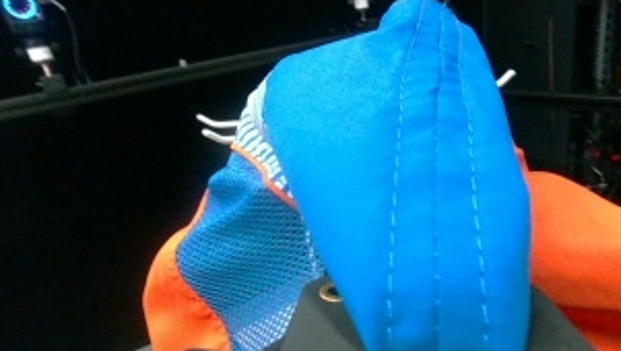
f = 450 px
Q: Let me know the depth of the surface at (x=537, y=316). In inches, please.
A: 2.8 in.
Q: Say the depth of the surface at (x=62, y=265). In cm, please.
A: 143.6 cm.
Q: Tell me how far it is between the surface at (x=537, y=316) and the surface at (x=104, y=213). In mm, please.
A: 1547 mm.
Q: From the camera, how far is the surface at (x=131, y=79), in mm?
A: 1240 mm.
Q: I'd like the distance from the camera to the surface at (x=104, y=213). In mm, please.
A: 1459 mm.
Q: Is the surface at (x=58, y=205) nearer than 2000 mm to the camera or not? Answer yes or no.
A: Yes.
